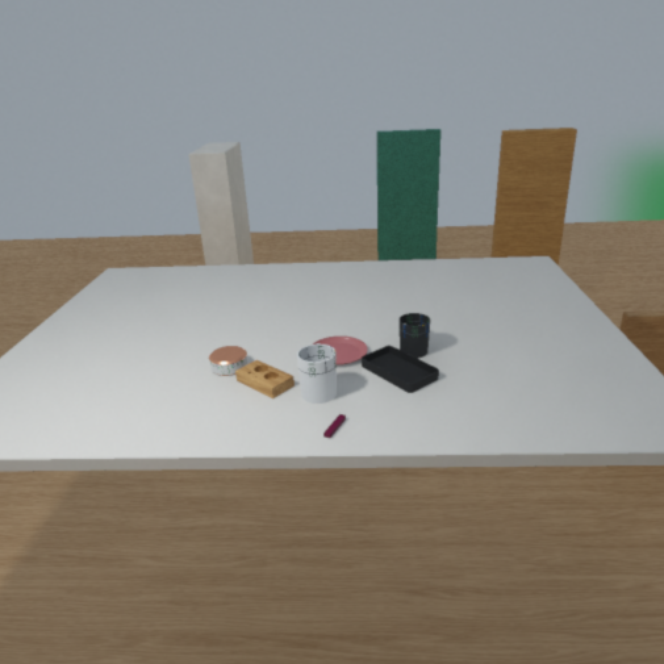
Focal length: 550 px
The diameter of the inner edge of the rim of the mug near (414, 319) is 7 cm.
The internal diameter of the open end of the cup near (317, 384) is 7 cm.
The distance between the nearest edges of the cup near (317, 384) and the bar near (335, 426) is 6 cm.
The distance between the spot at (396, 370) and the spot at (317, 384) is 21 cm.
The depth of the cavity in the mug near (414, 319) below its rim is 8 cm.
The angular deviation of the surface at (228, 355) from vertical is 88°.
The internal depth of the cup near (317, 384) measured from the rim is 9 cm.
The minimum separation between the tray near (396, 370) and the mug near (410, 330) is 1 cm.
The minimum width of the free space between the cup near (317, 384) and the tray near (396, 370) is 10 cm.
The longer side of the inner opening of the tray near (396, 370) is 15 cm.
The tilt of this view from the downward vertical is 64°.
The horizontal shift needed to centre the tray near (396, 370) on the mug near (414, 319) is 10 cm.
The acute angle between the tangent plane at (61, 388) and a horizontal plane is 0°.
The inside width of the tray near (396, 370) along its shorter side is 8 cm.
